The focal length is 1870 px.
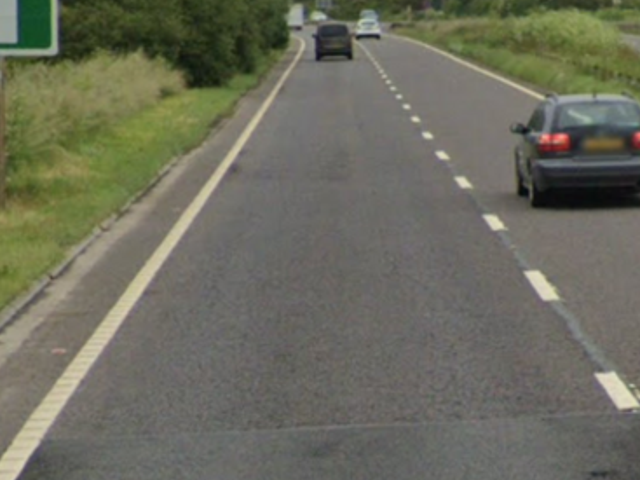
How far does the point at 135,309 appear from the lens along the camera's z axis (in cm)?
1506

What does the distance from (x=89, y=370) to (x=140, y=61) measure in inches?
1707

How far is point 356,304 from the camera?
583 inches

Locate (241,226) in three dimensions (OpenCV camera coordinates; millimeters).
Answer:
(-902, -164, 21731)

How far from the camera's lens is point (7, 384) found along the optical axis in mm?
11886

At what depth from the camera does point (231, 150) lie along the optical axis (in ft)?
118

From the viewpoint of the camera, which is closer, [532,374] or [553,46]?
[532,374]

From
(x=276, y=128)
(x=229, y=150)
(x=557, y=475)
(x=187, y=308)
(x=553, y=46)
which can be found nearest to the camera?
(x=557, y=475)

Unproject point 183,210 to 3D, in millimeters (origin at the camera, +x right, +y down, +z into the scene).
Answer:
(-1735, -384, 24121)

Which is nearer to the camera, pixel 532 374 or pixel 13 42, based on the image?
pixel 532 374

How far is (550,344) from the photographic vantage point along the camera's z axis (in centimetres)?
1252

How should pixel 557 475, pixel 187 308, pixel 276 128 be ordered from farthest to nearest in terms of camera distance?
pixel 276 128
pixel 187 308
pixel 557 475

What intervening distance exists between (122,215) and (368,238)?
4730 mm

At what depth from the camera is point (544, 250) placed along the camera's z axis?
18.4m

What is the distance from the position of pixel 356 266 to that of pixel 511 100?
35812 mm

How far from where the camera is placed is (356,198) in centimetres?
2509

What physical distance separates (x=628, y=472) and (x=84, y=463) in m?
2.70

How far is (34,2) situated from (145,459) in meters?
12.3

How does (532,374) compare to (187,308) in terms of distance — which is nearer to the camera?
(532,374)

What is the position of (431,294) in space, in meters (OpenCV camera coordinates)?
(0.92, 0.44, 15.31)

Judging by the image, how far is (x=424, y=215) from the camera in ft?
73.6

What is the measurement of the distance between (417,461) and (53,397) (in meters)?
3.04

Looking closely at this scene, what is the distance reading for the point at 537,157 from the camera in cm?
2284
